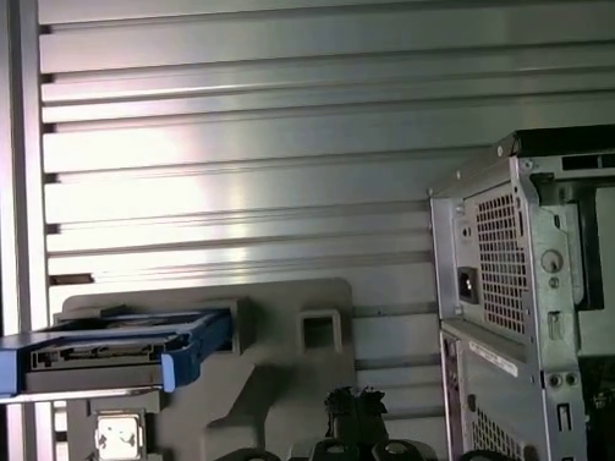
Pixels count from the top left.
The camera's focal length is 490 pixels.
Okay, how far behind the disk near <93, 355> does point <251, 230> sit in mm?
154 millimeters behind.
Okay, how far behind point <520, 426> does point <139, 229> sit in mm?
158 millimeters behind.
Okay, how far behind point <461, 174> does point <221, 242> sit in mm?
94 millimeters behind.
